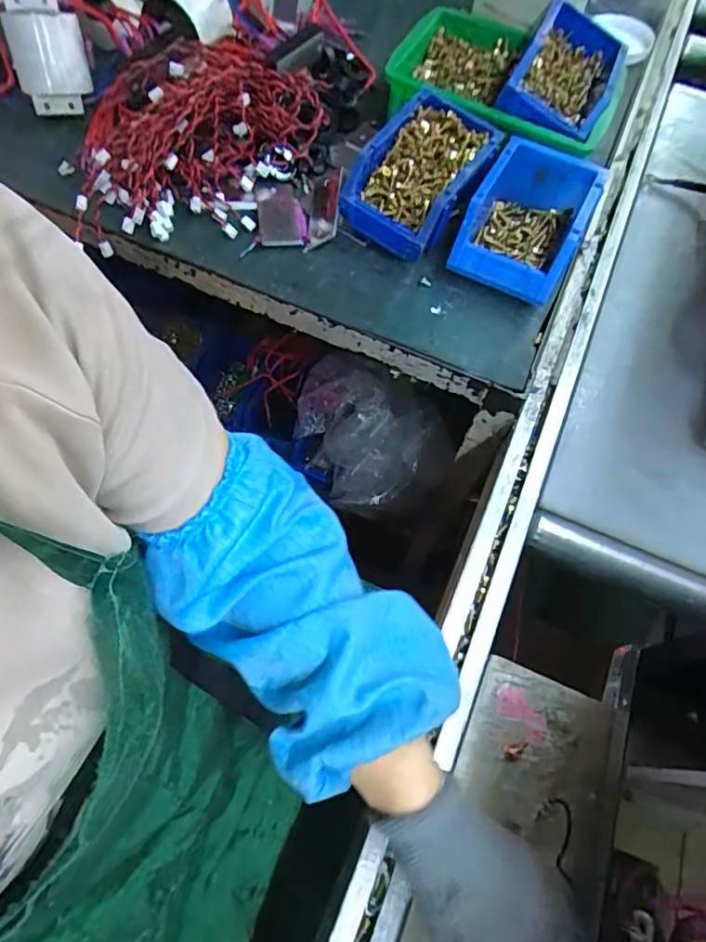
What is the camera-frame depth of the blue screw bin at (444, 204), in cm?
59.3
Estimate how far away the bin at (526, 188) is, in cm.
58.2
